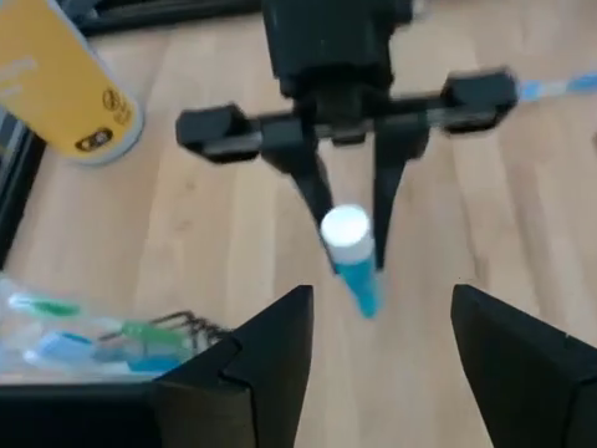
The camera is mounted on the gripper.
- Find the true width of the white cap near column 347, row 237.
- 2.3cm
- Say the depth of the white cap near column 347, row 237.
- 18.2cm
